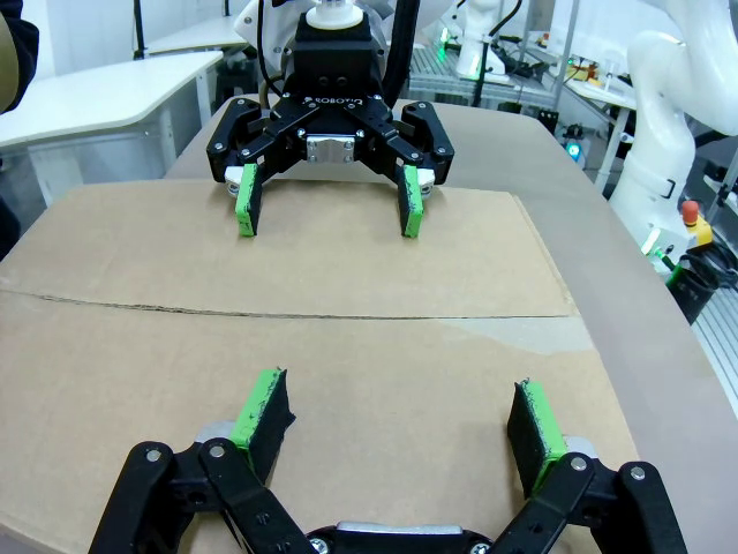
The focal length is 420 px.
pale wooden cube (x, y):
Pale wooden cube not found.
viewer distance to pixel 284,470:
0.12 metres.
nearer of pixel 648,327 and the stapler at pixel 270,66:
No stapler visible.
